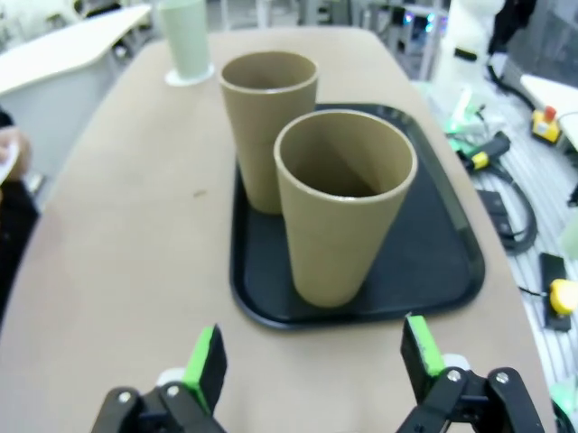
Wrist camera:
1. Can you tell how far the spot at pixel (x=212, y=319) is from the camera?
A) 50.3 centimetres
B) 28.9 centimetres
B) 28.9 centimetres
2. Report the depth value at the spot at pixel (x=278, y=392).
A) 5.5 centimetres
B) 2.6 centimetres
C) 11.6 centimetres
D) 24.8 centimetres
D) 24.8 centimetres
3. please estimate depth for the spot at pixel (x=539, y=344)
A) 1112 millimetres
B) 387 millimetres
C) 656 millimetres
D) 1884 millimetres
B) 387 millimetres
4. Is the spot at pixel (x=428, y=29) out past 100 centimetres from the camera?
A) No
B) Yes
B) Yes
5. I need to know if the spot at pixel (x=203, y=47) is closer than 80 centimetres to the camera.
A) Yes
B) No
A) Yes
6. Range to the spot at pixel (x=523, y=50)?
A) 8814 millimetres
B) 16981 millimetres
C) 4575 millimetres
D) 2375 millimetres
D) 2375 millimetres
